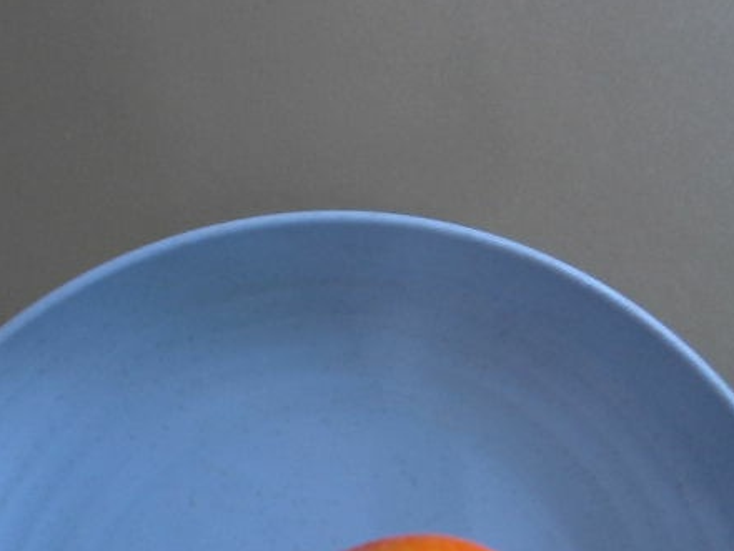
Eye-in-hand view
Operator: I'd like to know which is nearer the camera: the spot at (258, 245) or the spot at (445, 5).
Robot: Comparing how far the spot at (258, 245) and the spot at (445, 5) are from the camera, the nearer is the spot at (258, 245).
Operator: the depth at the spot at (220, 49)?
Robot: The distance between the lens and the spot at (220, 49) is 196 millimeters.
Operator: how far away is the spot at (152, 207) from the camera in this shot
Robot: The camera sees the spot at (152, 207) at a depth of 192 millimeters.
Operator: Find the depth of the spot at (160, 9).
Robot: The estimated depth of the spot at (160, 9) from the camera is 196 millimeters.
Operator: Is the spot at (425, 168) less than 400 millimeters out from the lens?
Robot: Yep.
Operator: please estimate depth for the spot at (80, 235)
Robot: In this image, the depth of the spot at (80, 235) is roughly 191 millimeters.
